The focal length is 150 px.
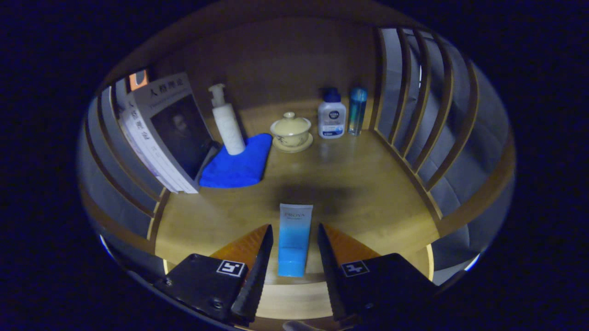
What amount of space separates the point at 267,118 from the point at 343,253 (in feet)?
1.060

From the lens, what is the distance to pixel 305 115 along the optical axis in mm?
320

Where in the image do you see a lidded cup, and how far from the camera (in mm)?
(291,131), 255 mm

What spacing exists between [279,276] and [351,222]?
0.112 m

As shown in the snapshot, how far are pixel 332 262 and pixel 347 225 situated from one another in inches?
3.35

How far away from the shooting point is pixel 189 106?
0.229 m

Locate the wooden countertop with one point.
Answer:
(359, 183)

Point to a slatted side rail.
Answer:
(414, 100)

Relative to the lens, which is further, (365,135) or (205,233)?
(365,135)

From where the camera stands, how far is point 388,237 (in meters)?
0.131

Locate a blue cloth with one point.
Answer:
[237, 166]

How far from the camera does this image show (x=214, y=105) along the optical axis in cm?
23.4

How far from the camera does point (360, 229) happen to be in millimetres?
147

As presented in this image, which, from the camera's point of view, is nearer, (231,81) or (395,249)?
(395,249)

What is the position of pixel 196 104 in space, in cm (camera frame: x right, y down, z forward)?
(-23.9, -17.2, 25.0)

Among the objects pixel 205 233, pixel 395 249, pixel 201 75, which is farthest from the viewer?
pixel 201 75

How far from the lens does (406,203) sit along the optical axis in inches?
6.32

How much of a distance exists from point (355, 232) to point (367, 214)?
0.032 metres

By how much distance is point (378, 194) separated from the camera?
180mm

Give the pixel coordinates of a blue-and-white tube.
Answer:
(294, 238)

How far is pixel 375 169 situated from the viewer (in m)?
0.216

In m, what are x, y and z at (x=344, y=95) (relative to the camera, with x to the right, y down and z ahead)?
(0.105, -0.190, 0.288)
